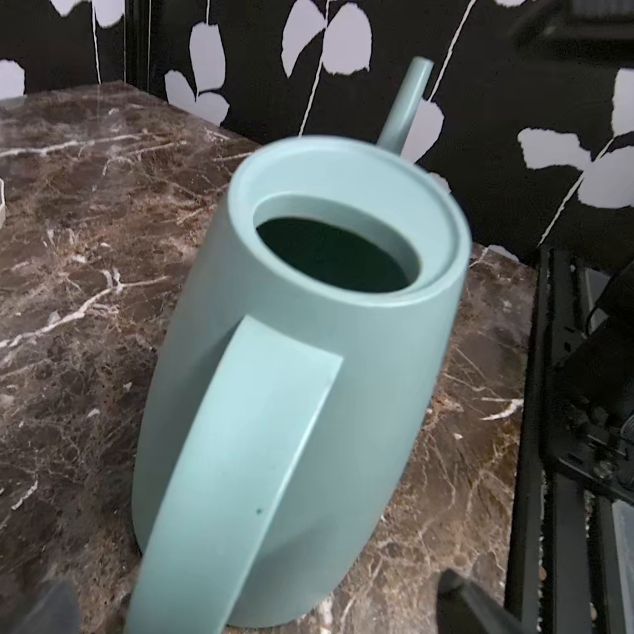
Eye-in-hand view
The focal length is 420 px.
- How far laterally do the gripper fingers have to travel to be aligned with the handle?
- It's 0.004 meters to the left.
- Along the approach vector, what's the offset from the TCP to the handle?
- Close to 0.009 meters.
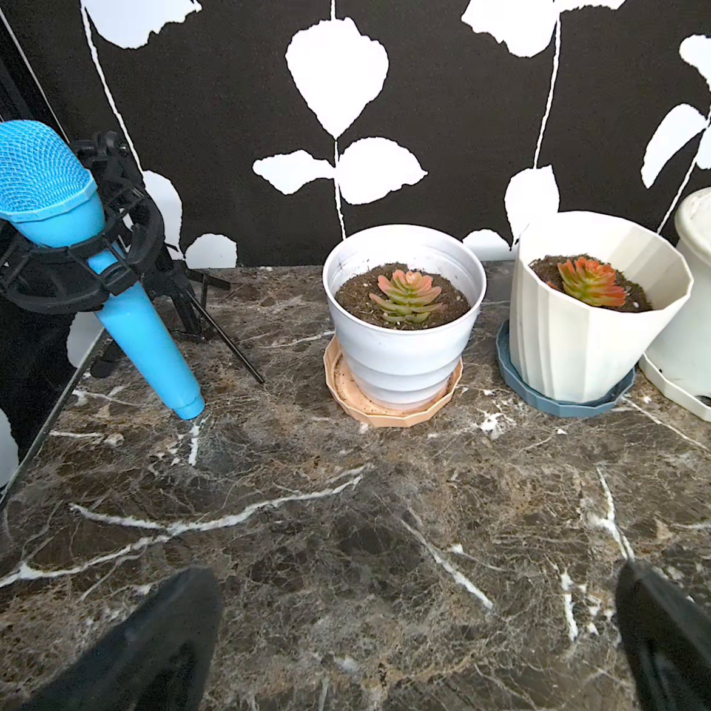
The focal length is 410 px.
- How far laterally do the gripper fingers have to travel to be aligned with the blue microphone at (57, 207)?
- It's 0.193 meters to the left.
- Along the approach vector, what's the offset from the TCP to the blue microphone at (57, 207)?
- Close to 0.168 meters.
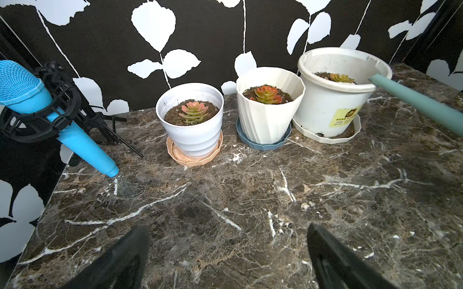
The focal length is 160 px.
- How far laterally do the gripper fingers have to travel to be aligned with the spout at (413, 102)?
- It's 0.274 meters to the right.
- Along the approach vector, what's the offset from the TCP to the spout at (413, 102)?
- Close to 0.173 meters.
